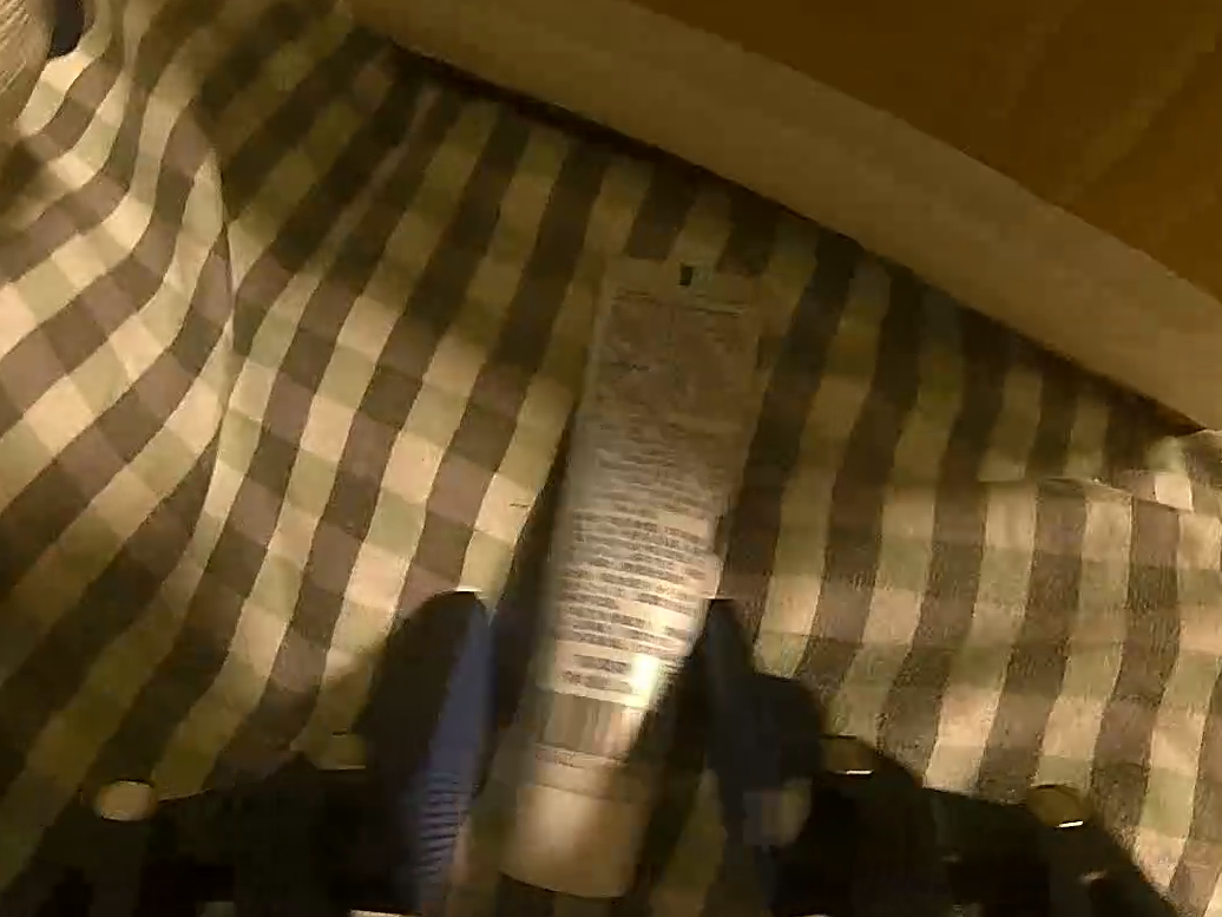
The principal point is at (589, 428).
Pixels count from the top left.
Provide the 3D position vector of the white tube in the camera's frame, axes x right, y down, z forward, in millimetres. (8, 16, 114)
